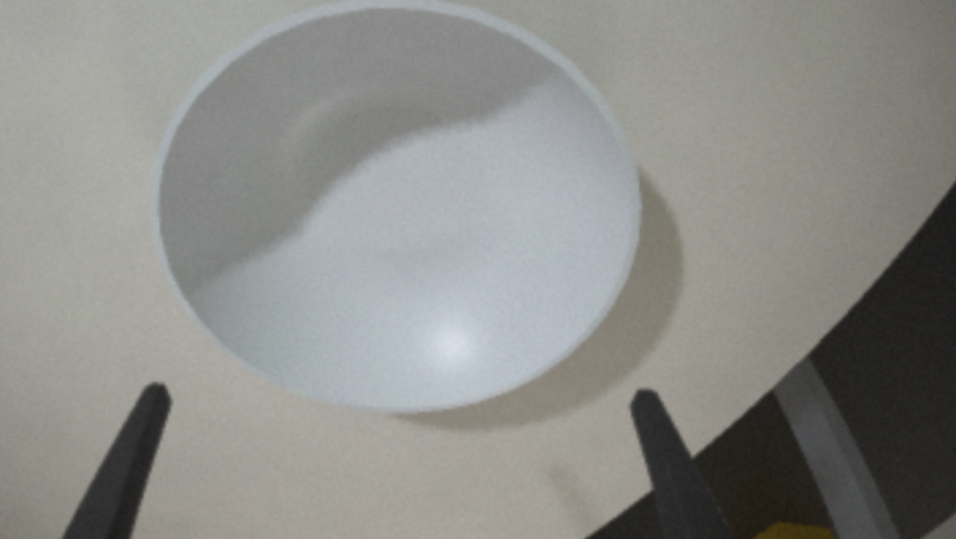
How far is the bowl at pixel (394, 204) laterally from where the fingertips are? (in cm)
0.3 cm to the left
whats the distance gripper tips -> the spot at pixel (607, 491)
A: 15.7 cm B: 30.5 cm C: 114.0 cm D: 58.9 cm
B
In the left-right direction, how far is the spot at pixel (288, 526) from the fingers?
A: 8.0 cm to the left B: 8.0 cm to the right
A
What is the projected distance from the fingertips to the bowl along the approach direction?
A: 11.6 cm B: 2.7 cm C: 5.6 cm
A
